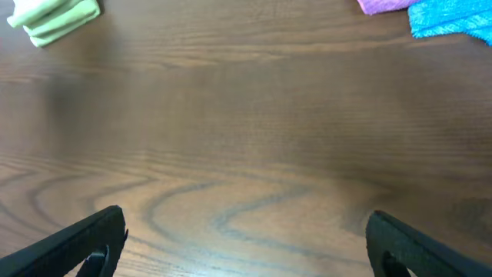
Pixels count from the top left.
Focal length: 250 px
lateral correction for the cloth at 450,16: right
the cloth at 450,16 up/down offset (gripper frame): up: 79 mm
